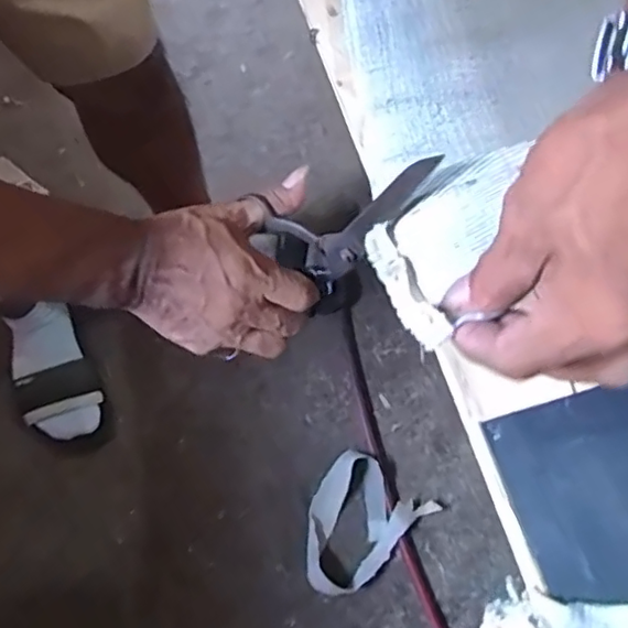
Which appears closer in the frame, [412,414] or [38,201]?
[38,201]

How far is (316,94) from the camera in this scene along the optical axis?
111.0cm

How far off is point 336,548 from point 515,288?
2.225 ft

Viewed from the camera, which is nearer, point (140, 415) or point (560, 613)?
point (560, 613)

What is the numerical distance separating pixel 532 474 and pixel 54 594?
0.689 meters

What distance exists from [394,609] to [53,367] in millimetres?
572

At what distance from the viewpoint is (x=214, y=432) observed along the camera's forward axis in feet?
2.994

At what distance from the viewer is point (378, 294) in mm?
988

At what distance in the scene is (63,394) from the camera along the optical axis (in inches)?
35.80

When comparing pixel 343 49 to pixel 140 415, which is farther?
pixel 140 415

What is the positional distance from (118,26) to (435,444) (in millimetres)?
661

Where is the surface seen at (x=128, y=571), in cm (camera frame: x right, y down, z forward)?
(-24.5, 33.9, 83.7)

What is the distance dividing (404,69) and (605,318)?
30.2 centimetres

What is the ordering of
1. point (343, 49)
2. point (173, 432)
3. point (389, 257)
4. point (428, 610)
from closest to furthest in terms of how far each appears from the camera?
point (389, 257)
point (343, 49)
point (428, 610)
point (173, 432)

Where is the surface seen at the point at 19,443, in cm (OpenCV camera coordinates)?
(-40.8, 17.9, 87.9)

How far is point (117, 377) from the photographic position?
92.3 centimetres

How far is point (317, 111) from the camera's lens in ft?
3.613

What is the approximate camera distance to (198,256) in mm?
392

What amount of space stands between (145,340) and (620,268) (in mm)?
816

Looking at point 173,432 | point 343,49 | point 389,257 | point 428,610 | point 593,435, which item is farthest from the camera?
point 173,432

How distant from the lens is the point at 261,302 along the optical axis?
40.1 centimetres

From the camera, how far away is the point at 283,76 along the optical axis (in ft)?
3.754

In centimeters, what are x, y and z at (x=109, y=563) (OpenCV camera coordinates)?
(-27.0, 33.0, 83.9)
